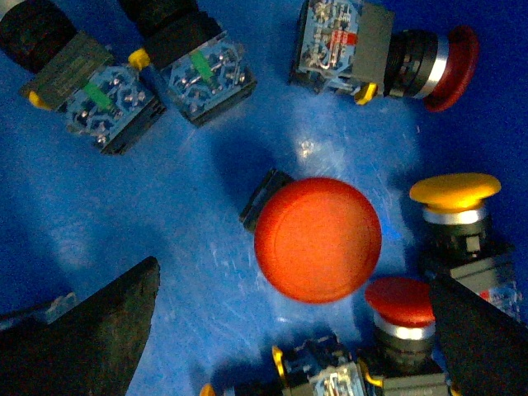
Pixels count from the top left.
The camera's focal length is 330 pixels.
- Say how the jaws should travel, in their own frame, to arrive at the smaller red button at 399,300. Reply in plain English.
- The hand-frame displacement from the fingertips to the smaller red button at 399,300 is 5.4 cm right, 4.6 cm down and 3.2 cm forward.
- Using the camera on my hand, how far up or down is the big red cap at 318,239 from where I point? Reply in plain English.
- The up/down move of the end effector in its own frame that lines it up with the big red cap at 318,239 is 1.4 cm up.
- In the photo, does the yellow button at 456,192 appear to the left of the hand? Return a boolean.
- False
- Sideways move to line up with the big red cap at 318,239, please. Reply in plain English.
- Seen from the wrist camera, the big red cap at 318,239 is offset from the fingertips by 0.6 cm right.
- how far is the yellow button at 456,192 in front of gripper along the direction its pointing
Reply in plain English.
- The fingertips would draw even with the yellow button at 456,192 after a forward move of 5.1 cm.
